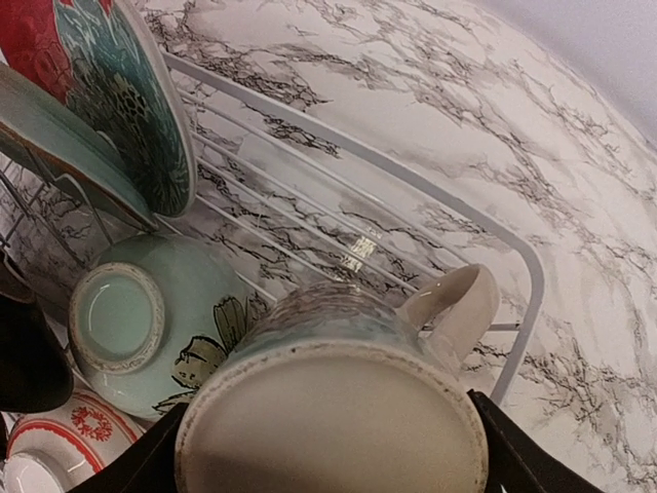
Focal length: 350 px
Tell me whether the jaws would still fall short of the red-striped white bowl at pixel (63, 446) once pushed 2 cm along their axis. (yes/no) no
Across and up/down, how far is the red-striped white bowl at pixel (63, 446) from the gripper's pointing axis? 13.5 cm to the left, 6.3 cm down
